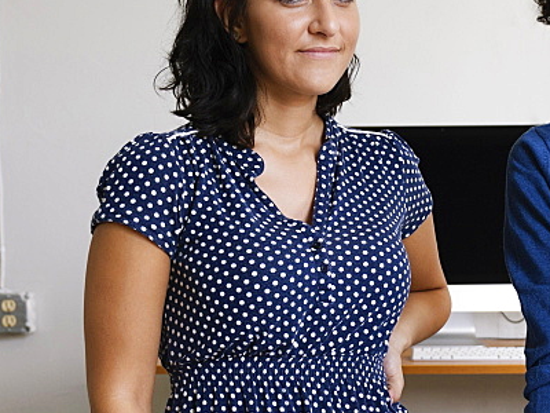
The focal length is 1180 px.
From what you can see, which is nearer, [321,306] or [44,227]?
[321,306]

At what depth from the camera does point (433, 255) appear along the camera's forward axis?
1.66 metres

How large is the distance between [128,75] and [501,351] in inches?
45.6

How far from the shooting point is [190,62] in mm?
1450

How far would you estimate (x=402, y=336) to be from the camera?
158cm

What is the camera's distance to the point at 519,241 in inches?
53.9

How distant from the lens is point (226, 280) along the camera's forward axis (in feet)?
4.29

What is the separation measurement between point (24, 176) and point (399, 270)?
1.79 m

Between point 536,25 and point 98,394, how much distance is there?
189 centimetres

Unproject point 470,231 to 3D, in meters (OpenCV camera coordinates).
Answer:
(0.45, 0.06, 2.70)

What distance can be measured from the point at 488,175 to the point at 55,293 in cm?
111

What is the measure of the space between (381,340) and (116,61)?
1752 millimetres

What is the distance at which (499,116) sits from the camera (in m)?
2.87

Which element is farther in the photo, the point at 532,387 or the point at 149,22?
the point at 149,22

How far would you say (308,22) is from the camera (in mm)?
1399

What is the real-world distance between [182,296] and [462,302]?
1448 mm

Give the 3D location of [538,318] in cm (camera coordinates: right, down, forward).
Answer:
(30, 13, 132)

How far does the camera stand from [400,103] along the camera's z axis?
291 centimetres

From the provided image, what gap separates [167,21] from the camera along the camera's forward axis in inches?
118

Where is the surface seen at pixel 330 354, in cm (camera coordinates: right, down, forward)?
(6, 17, 134)
